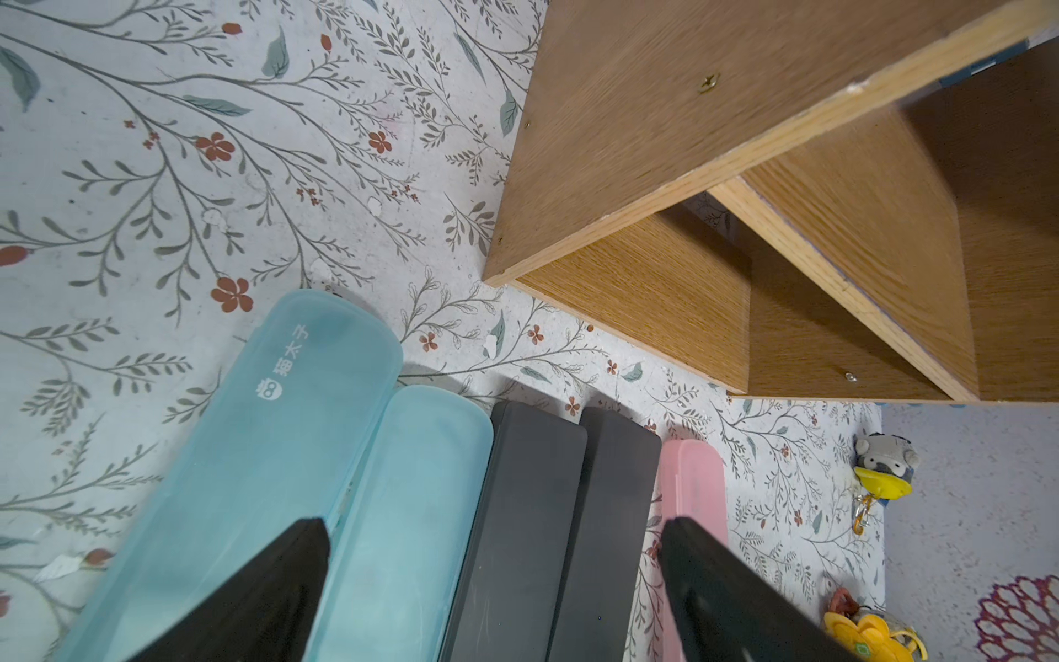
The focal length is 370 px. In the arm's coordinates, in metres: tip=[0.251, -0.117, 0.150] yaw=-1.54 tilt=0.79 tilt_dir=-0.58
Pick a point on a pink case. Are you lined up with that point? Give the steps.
Pink case: at (689, 463)
Spot straight below the gripper: (386, 455)
Gap right in the picture ~ 0.279 m
Gap up in the picture ~ -0.031 m
Picture right, in the arm's axes = (cos(yaw), sin(yaw)) = (cos(-1.54), sin(-1.54)) = (0.031, -1.000)
Picture up, in the arm's axes = (-sin(yaw), cos(yaw)) = (1.000, 0.031)
Move = gap right * picture right + gap up * picture up = 0.279 * (0.031, -1.000) + (-0.031) * (1.000, 0.031) = (-0.022, -0.280) m
New position = tip + move = (0.251, -0.117) + (-0.022, -0.280) = (0.229, -0.397) m
Length of the move = sqrt((-0.022)**2 + (-0.280)**2) = 0.281 m
Lined up (within 0.02 m)? 0.281 >= 0.02, so no
